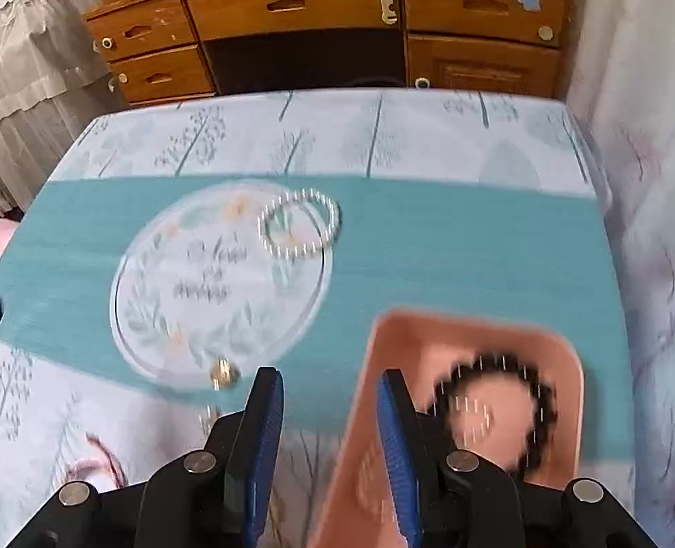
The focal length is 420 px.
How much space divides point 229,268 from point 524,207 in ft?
0.841

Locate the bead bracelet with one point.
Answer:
[499, 406]

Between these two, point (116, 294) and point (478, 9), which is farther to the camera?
point (478, 9)

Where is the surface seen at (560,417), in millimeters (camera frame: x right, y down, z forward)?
(137, 87, 220)

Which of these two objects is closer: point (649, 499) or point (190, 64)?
point (649, 499)

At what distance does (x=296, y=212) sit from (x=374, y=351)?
0.555ft

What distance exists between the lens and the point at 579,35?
609 millimetres

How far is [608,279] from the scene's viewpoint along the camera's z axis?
0.285 metres

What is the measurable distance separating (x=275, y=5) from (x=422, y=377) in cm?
85.3

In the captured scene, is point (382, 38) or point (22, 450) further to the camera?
point (382, 38)

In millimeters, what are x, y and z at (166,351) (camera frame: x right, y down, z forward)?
(-134, 61, 306)

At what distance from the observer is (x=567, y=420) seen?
0.688 ft

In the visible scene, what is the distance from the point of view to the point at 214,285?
1.098ft

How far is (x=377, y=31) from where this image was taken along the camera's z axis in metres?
0.790

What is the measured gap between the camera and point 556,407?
0.747ft

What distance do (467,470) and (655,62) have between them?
1.889ft

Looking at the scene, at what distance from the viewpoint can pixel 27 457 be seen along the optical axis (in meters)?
0.265

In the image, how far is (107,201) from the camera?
0.424 metres
